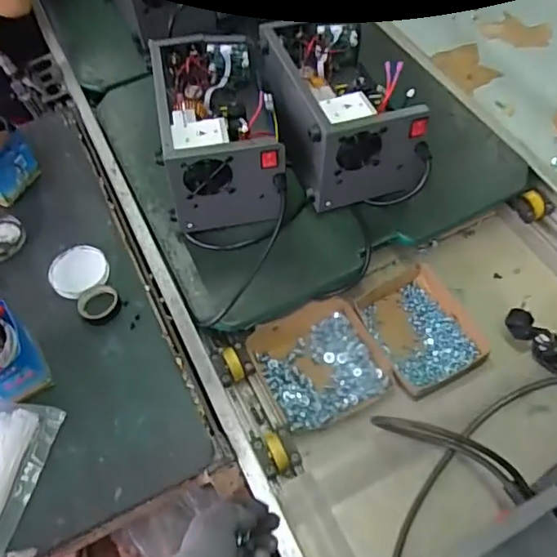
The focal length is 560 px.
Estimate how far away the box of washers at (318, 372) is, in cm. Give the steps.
Endpoints: (266, 392), (373, 340)
Real size ≈ 17.5 cm
Apparent size = √((373 - 266)² + (392 - 340)²) = 119 px
Distance = focal length · real size / apparent size = 560 · 17.5 / 119 = 82.4 cm
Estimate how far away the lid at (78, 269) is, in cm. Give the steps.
Endpoints: (51, 286), (105, 255)
Real size ≈ 9.4 cm
Apparent size = √((105 - 51)² + (286 - 255)²) = 62 px
Distance = focal length · real size / apparent size = 560 · 9.4 / 62 = 84.9 cm
